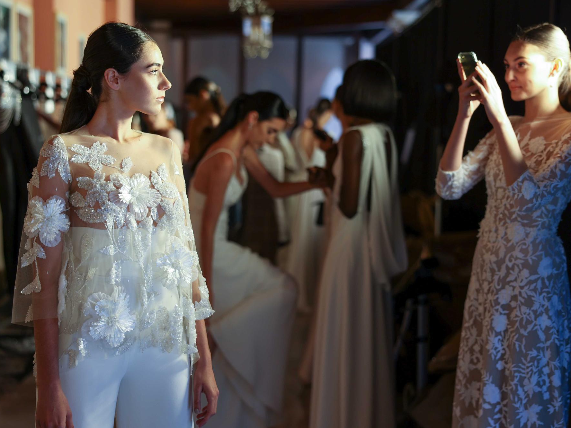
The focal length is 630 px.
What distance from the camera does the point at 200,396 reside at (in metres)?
1.77

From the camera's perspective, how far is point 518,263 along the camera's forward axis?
193 cm

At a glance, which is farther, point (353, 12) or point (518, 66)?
point (353, 12)

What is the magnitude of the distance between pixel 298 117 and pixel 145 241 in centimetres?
1076

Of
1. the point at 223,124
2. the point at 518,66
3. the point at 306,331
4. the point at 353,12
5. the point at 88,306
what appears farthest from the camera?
the point at 353,12

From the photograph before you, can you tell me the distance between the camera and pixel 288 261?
5.64 metres

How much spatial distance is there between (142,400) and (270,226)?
10.5 feet

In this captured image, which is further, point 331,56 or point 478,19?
point 331,56

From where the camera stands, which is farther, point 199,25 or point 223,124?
point 199,25

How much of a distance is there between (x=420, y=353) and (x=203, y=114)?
257 centimetres

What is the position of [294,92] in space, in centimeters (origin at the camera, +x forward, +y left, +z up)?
(1210, -17, 234)

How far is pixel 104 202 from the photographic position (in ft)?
4.88

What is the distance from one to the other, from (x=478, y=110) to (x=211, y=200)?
49.3 inches

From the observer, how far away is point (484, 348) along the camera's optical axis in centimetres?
200

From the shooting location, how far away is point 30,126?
3.76 m

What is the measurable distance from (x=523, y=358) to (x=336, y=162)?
1285mm

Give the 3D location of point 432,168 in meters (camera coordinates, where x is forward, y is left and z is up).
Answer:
(5.34, -1.25, 0.39)

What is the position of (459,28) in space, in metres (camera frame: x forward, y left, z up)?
(3.66, -1.01, 1.08)

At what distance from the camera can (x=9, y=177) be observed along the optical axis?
3.87 meters

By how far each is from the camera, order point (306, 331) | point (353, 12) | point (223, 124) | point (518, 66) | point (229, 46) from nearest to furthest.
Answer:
1. point (518, 66)
2. point (223, 124)
3. point (306, 331)
4. point (353, 12)
5. point (229, 46)

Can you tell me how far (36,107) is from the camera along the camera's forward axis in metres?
4.69

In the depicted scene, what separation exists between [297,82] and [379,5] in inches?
110

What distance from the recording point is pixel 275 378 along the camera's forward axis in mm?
2889
